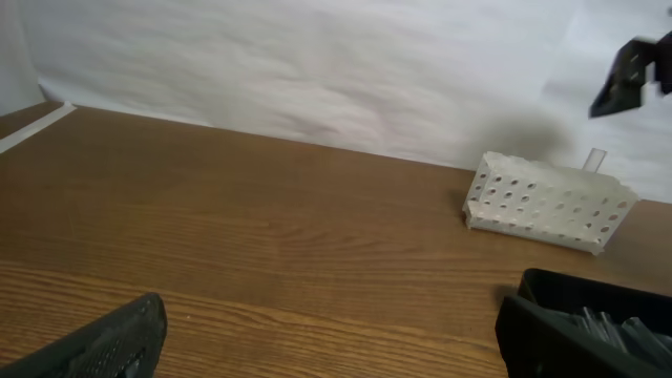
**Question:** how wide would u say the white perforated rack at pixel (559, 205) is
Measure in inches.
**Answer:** 4.0in

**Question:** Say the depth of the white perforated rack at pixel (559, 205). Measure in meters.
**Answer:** 0.450m

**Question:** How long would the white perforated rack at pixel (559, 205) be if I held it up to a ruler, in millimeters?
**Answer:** 197mm

